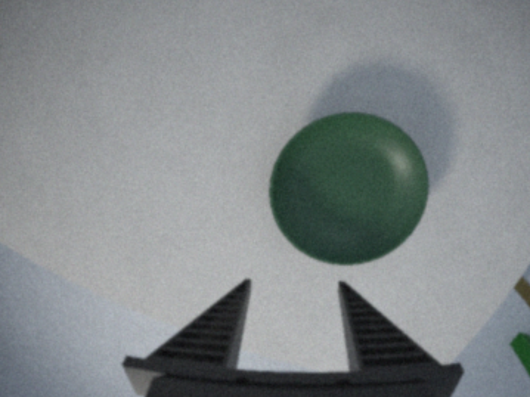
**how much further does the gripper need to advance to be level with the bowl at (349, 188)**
12.8 cm

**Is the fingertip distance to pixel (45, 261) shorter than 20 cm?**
no

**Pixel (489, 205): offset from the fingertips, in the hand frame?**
right: 20.2 cm, up: 0.2 cm, forward: 13.2 cm

